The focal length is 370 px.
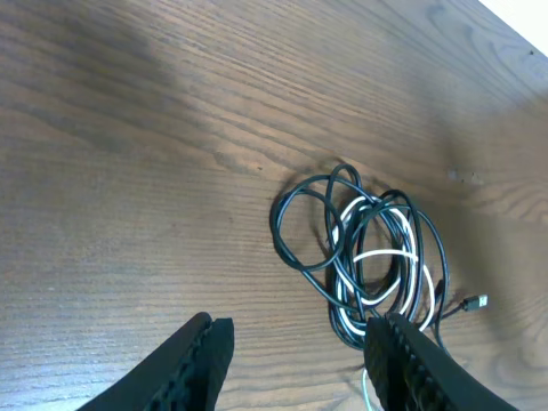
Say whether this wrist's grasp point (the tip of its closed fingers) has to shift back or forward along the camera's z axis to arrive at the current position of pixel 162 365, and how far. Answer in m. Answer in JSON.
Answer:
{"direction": "back", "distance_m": 0.027}

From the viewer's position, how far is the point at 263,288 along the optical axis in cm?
28.2

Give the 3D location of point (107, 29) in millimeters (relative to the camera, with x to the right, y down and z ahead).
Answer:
(-107, -115, 248)

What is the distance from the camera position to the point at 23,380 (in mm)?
198

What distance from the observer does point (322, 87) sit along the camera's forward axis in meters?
0.348

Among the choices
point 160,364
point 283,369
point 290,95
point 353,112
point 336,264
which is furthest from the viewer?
point 353,112

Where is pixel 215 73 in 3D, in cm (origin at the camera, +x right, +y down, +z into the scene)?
(-4.4, -10.0, 28.6)

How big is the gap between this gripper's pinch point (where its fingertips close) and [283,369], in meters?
0.208

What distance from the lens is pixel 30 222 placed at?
0.689 ft

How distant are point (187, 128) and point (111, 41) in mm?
72

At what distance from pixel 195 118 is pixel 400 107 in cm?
24.6

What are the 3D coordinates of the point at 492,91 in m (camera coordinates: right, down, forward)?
(0.339, -0.176, 0.549)

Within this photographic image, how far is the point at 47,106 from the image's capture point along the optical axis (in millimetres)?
223

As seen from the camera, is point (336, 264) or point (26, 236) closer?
point (26, 236)

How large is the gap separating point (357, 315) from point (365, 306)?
0.011 meters

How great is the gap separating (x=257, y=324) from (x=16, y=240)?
15.9 centimetres

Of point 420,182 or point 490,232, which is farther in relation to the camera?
point 490,232

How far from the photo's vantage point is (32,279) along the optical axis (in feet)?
0.678

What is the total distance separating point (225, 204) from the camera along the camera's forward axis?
0.901 feet

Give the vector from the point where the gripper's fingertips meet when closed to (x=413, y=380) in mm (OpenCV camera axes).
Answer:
(21, -1, -27)

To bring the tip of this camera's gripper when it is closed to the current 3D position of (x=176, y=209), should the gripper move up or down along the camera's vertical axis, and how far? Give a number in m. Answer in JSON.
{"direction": "up", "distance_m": 0.031}

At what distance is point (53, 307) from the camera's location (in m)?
0.210

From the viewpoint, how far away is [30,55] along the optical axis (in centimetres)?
22.2

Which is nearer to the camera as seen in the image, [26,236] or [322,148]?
[26,236]

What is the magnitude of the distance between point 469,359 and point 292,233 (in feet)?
0.950

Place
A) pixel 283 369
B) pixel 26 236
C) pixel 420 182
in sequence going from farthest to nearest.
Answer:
pixel 420 182
pixel 283 369
pixel 26 236

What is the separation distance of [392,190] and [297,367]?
0.191 m
